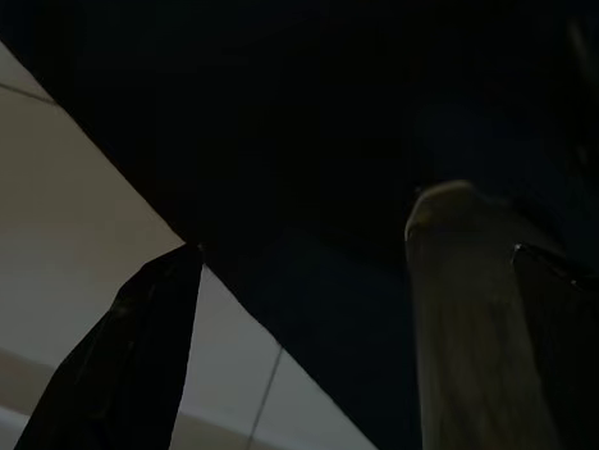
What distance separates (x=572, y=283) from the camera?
8.9cm

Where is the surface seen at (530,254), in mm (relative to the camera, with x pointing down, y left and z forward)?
(6, -48, 107)

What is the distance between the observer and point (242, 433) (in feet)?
2.653

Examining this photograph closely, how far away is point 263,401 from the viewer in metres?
0.790

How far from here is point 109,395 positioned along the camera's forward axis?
2.78 inches

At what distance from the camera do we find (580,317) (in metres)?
0.085

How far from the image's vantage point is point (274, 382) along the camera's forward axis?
0.781 m

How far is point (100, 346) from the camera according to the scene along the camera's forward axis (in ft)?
0.255

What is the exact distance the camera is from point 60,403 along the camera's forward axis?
71mm

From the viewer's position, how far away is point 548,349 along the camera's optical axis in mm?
98
